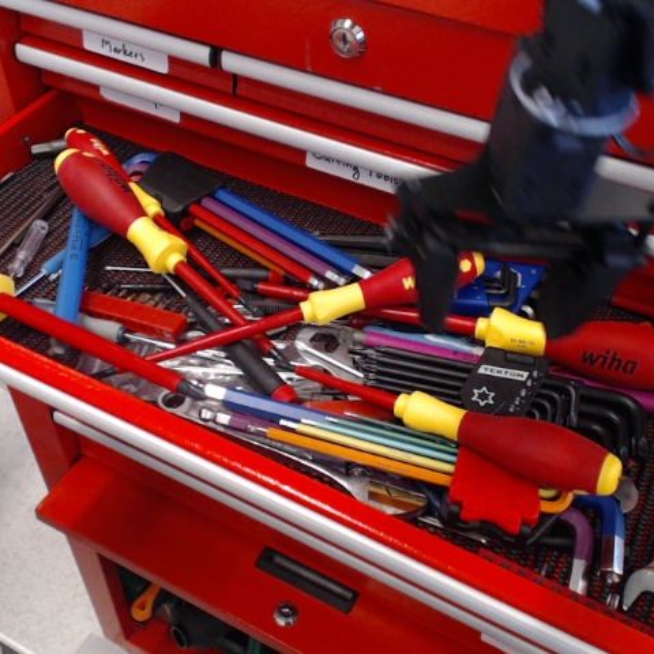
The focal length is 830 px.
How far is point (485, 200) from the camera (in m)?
0.293
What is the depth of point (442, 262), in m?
0.304
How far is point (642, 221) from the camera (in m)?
0.297
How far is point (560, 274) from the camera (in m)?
0.342
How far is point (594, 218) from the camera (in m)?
0.293
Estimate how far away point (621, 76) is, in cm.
24.5
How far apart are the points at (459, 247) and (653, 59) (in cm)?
9.5
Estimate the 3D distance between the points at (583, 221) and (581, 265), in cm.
3.1
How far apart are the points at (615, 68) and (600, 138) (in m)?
0.022
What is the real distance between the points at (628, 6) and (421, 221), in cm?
10.3
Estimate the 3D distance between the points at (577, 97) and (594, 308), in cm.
10.1
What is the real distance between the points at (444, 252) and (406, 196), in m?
0.025
